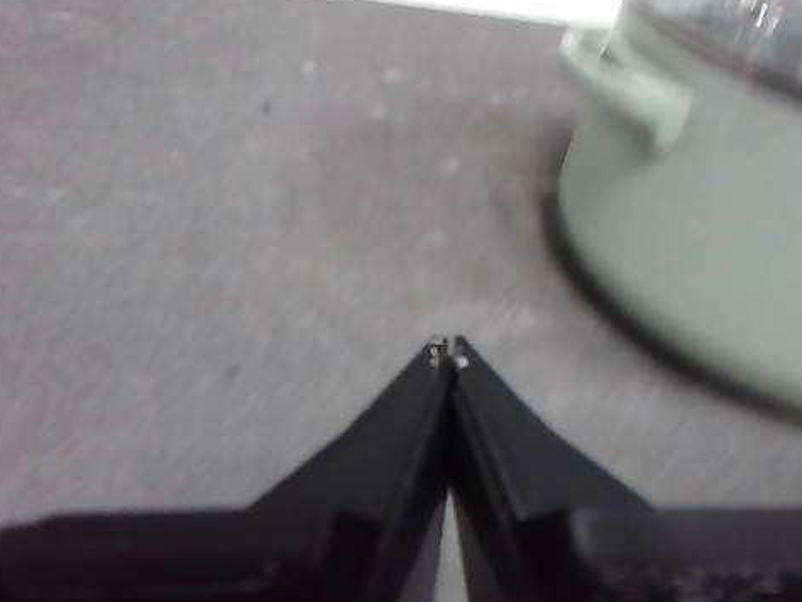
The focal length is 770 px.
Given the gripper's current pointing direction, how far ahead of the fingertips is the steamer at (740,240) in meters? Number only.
0.163
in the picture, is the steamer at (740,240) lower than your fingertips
no
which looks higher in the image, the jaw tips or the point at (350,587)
the jaw tips
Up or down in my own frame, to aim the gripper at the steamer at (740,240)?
down
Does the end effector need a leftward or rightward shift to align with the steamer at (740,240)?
right
